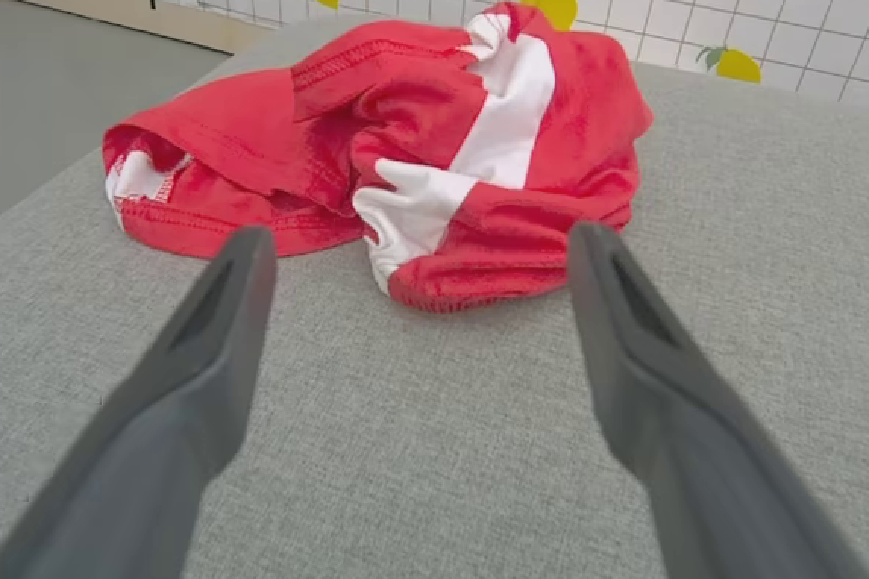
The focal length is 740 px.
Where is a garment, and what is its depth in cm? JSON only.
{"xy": [436, 144], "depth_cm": 27.3}
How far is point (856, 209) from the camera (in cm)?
33.8
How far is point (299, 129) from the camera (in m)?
0.338
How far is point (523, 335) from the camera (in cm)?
27.2
